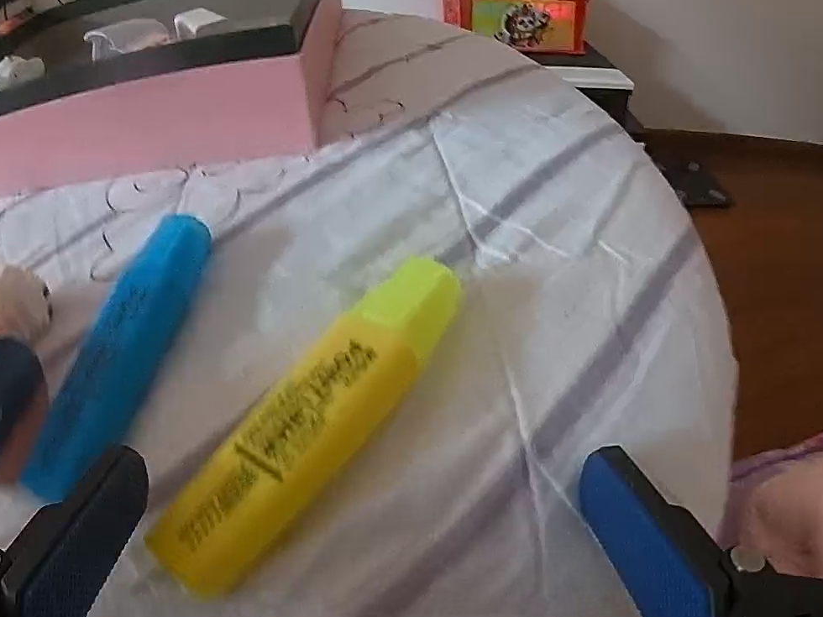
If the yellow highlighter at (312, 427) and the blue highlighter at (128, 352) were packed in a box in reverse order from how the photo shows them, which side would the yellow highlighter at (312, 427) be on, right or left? Left.
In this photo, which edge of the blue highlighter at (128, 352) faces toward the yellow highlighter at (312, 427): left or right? Right.
